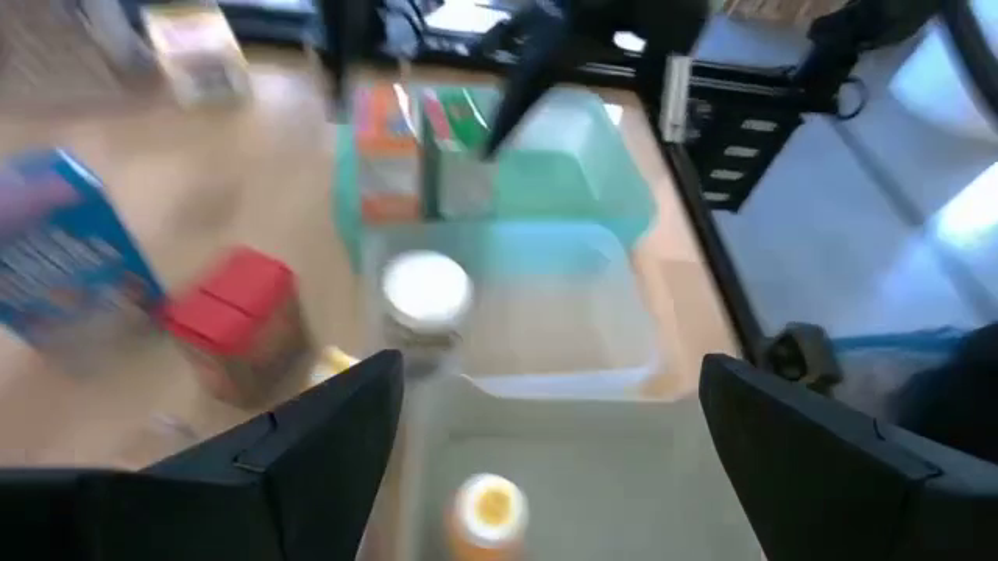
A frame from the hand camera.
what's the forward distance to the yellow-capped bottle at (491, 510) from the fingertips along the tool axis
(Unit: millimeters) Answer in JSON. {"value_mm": 73}
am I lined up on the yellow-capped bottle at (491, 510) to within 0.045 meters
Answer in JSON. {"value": false}
